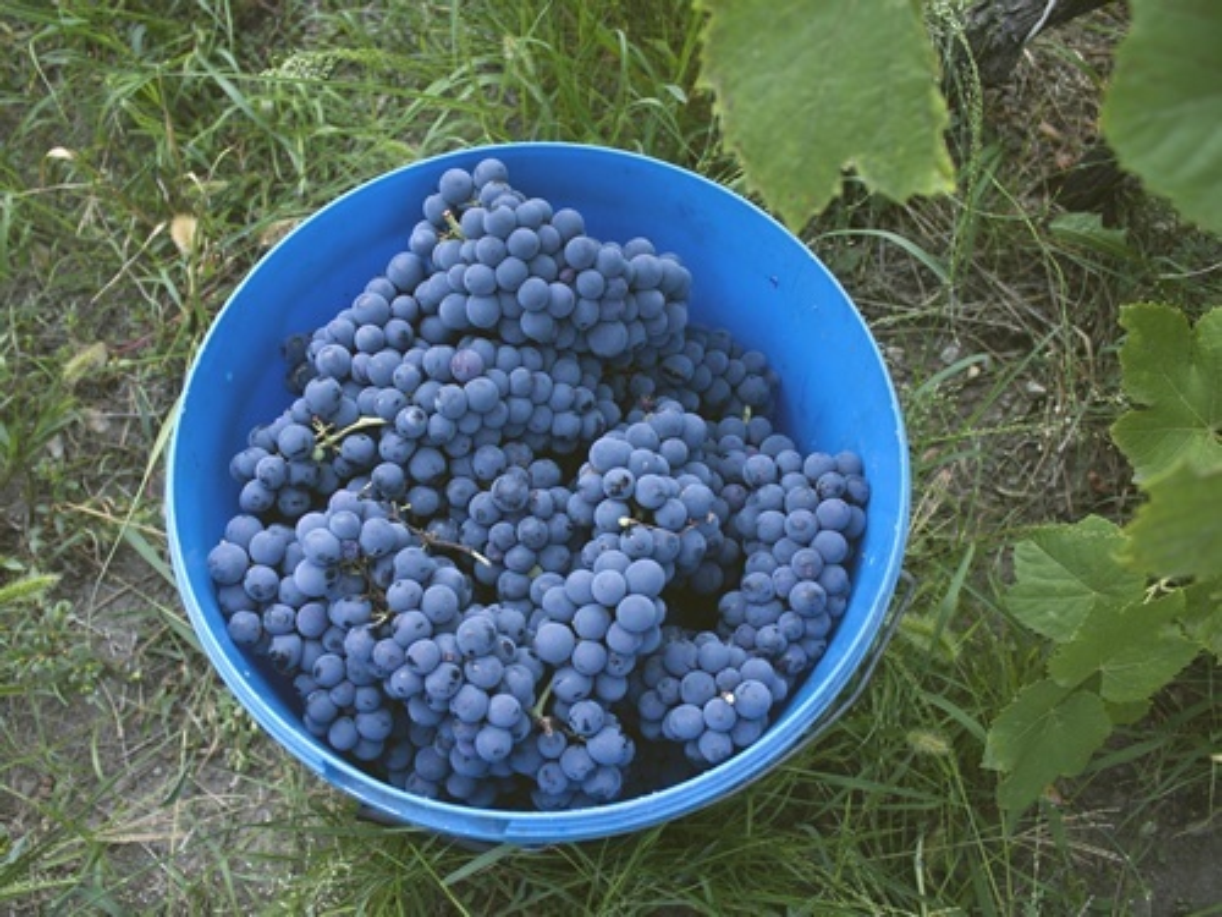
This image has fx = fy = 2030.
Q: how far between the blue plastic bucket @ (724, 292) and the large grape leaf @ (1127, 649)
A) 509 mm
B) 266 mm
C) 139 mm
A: B
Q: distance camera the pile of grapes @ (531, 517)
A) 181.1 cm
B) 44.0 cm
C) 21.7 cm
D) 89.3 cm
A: D
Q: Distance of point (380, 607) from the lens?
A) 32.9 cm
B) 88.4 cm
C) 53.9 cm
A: B
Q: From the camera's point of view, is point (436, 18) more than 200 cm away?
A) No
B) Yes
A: A
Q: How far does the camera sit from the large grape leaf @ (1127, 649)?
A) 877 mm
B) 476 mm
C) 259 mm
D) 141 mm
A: A
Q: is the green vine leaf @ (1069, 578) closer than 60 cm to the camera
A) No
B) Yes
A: A
